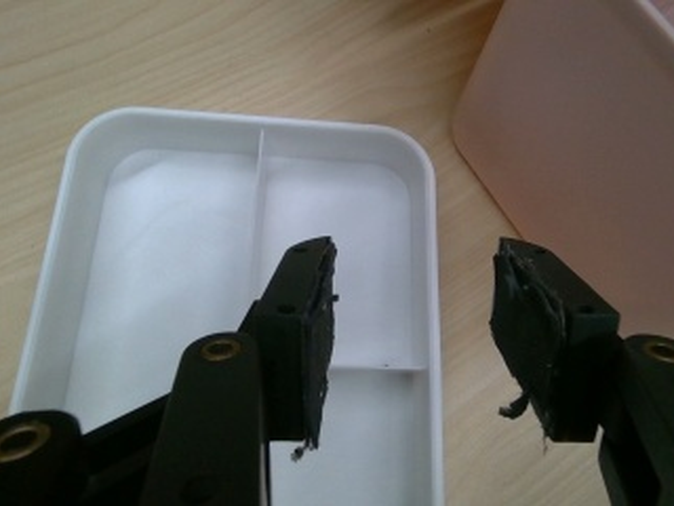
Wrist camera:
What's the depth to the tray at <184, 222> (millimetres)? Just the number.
225
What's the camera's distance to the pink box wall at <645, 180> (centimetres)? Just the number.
14
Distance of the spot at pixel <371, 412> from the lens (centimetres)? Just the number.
20
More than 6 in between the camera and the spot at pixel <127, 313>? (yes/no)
yes
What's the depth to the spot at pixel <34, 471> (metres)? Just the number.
0.06
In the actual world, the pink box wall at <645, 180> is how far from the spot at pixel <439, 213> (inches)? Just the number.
4
